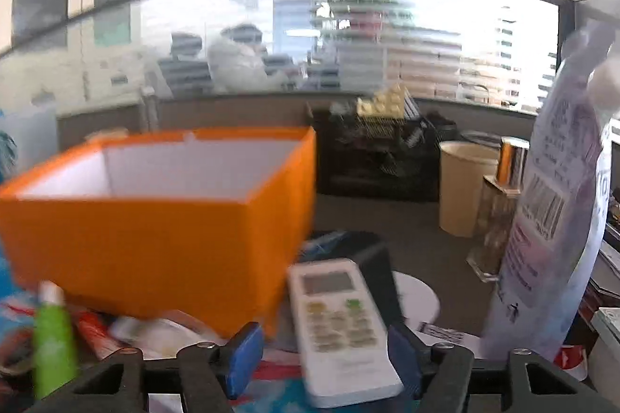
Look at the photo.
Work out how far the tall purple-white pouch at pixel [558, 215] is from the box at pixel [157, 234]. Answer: 22.7 cm
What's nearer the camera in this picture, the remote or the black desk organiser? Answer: the remote
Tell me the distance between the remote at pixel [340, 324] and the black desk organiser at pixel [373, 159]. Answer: 28.6 cm
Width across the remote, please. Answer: 5.6 cm
